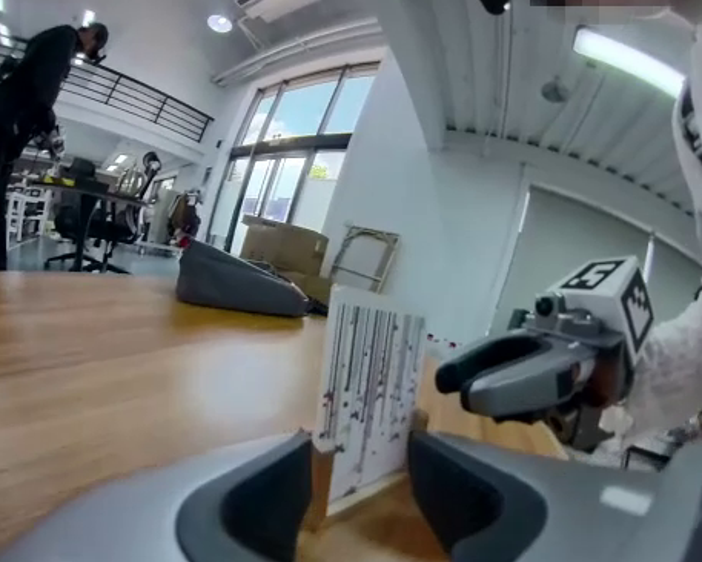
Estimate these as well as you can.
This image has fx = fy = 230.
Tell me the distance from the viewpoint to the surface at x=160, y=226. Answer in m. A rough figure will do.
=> 4.60
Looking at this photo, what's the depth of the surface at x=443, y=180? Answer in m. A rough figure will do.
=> 2.55
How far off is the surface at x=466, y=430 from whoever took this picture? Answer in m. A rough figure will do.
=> 0.25
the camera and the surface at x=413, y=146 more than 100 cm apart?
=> yes
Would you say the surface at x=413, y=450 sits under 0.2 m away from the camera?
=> yes
